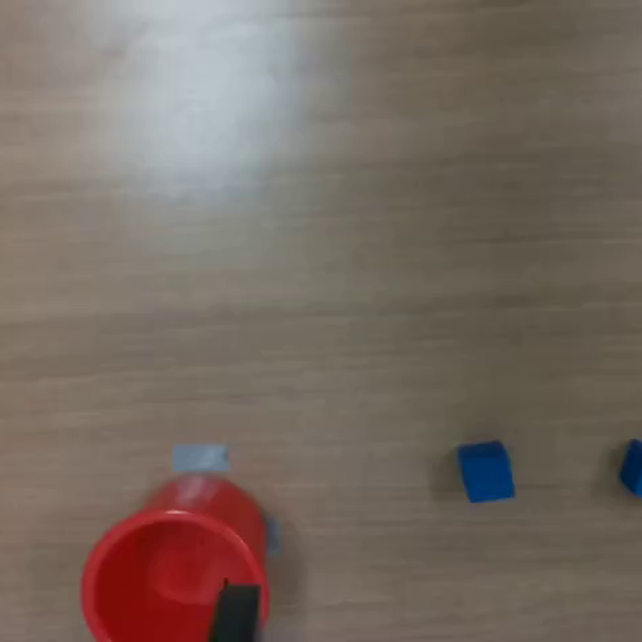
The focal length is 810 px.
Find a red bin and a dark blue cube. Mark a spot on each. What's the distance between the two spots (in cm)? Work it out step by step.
Red bin: at (157, 571), depth ≈ 48.6 cm
Dark blue cube: at (483, 462), depth ≈ 45.1 cm
Offset in the image plane ≈ 19.9 cm
Depth offset = 48.6 - 45.1 = 3.5 cm
Straight-line distance = √(offset in the image plane² + depth offset²) = √(19.9² + 3.5²) = 20.2 cm
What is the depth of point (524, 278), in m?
0.459
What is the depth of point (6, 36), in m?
0.447
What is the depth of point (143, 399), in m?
0.478
